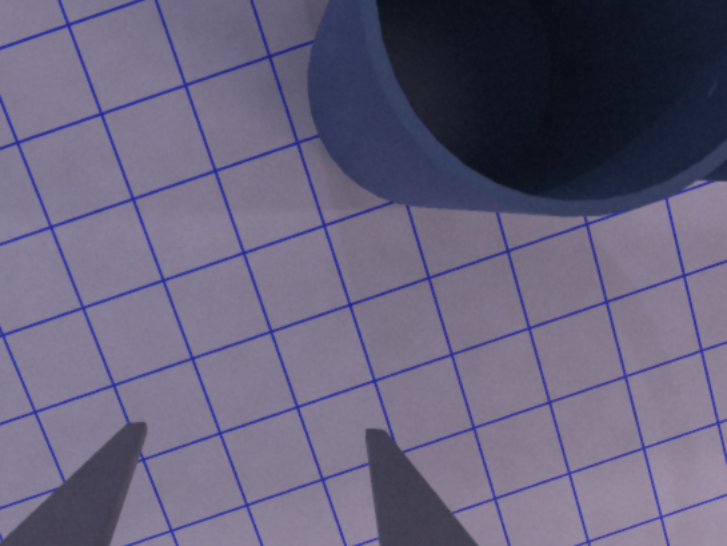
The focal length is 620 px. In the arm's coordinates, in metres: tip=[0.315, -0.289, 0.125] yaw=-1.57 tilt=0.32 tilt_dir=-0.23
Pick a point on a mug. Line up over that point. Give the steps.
Mug: at (542, 67)
Going straight down, the gripper lands at: (254, 374)
Error right in the image ~ 0.096 m
Error up in the image ~ 0.109 m
Image right, in the arm's axes = (cos(yaw), sin(yaw)) = (cos(-1.57), sin(-1.57)) = (0.001, -1.000)
Image up, in the arm's axes = (-sin(yaw), cos(yaw)) = (1.000, 0.001)
Move = error right * image right + error up * image up = 0.096 * (0.001, -1.000) + 0.109 * (1.000, 0.001) = (0.109, -0.096) m
Target = tip + move = (0.315, -0.289) + (0.109, -0.096) = (0.424, -0.385) m
Length of the move = sqrt(0.109**2 + (-0.096)**2) = 0.145 m
Lined up before moving (within 0.02 m)? 0.145 >= 0.02, so no
